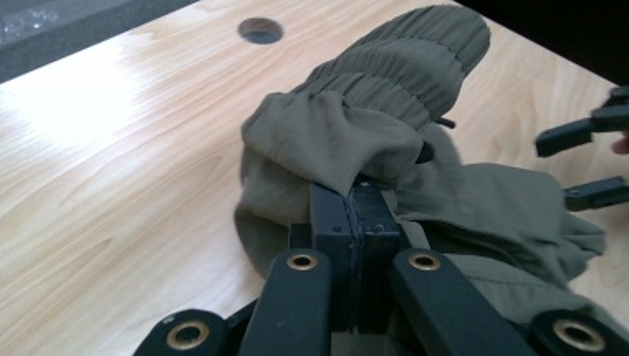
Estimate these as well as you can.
Q: Going by depth from the camera, is the surface at (530, 159) the nearer one relative to the surface at (75, 265)?
A: Nope
Q: Pick the nearer of the surface at (618, 199) and the surface at (110, 4).
A: surface at (618, 199)
Q: I want the one farther from the camera, the surface at (369, 153) or the surface at (174, 212).
A: surface at (174, 212)
Q: Where along the depth axis is the surface at (618, 105), counting from the camera? Measure in m. Just the number.
A: 0.278
Q: How far does the surface at (618, 105) sit from the surface at (174, 212)? Measure in m. Just the number.
A: 0.344
